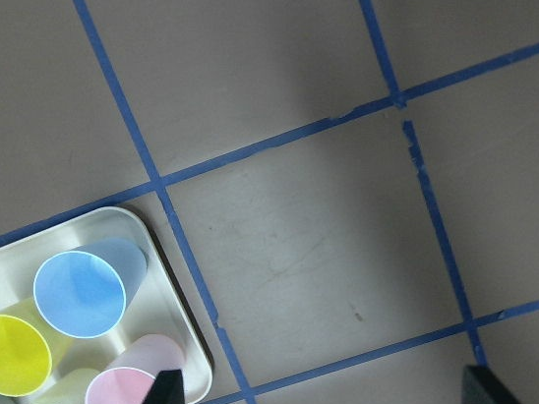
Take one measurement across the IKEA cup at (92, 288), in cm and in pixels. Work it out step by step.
True span ≈ 7.6 cm
Edges: (79, 246), (107, 331)
Apparent span = √((107 - 79)² + (331 - 246)²) = 89 px
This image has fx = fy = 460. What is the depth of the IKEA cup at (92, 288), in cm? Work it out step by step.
Distance = focal length × true span / apparent span = 460 × 7.6 / 89 = 39.3 cm
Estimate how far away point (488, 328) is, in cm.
45.9
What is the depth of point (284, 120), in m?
0.42
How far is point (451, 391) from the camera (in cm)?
47.4
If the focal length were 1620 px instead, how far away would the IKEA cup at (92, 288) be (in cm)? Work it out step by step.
Distance = focal length × true span / apparent span = 1620 × 7.6 / 89 = 138.3 cm
